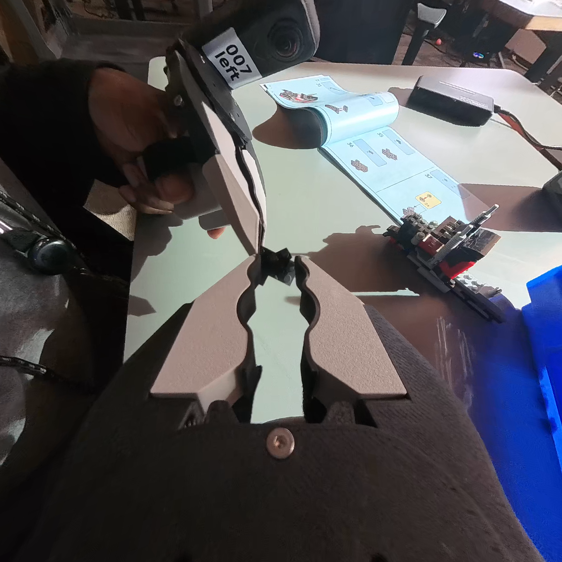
Which one is less deep in the scene, the surface at (367, 311) or the surface at (74, 285)?
A: the surface at (74, 285)
B: the surface at (367, 311)
B
Which one is less deep in the scene, the surface at (282, 317) or the surface at (192, 345)?
A: the surface at (192, 345)
B: the surface at (282, 317)
A
Which one is less deep in the scene, the surface at (379, 6) or the surface at (60, 198)?
A: the surface at (60, 198)
B: the surface at (379, 6)
A
If I drew a straight line from the surface at (282, 317) to the surface at (74, 285), how long would it be?
A: 0.277 metres
B: 0.193 metres
B
Camera-to-surface at (240, 147) range?
A: 0.106 metres
B: 0.194 metres
B
Distance from the surface at (240, 147) to the surface at (367, 311)?
A: 0.265 metres
B: 0.173 metres
C: 0.406 metres
D: 0.113 metres
B
Next, the distance between the surface at (192, 345) and the surface at (379, 6).
A: 3.133 metres
B: 0.689 metres
C: 1.469 metres
D: 0.323 metres
C
